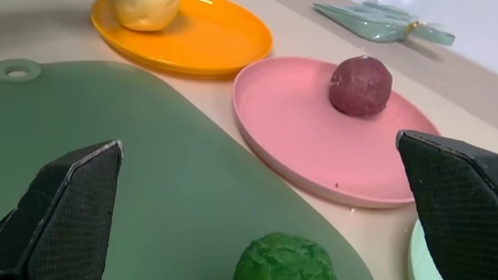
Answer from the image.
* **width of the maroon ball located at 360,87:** 55 mm
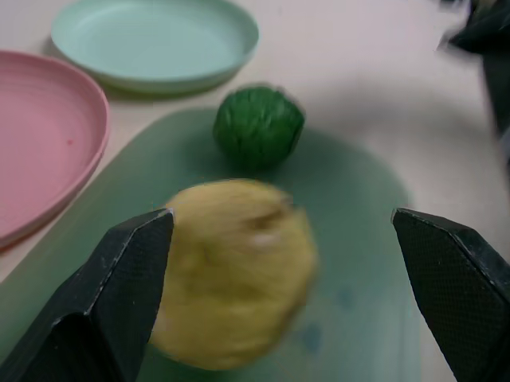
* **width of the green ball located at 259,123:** 56 mm
